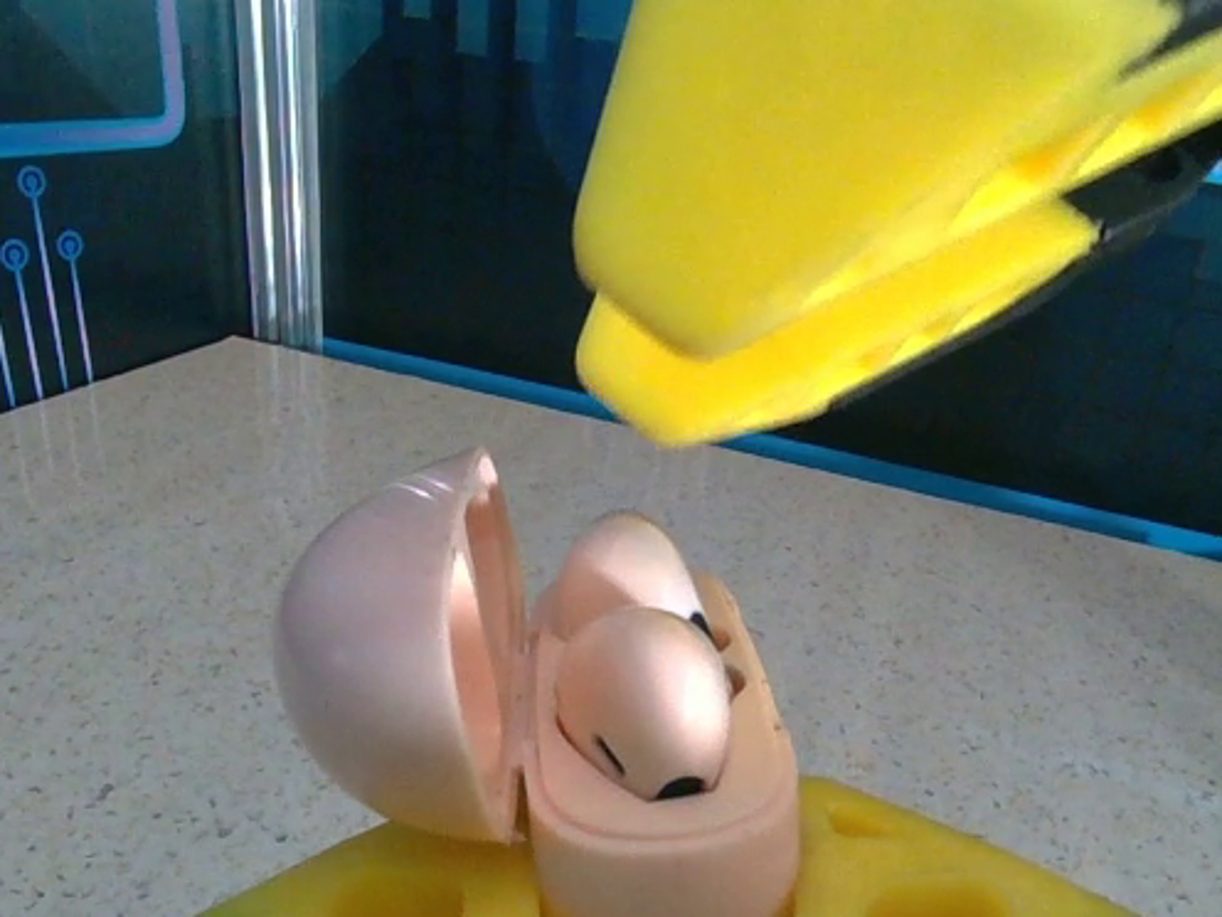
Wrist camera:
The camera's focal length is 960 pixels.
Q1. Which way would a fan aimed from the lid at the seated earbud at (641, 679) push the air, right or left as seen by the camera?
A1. right

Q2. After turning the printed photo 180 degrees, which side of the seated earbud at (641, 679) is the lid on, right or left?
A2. right

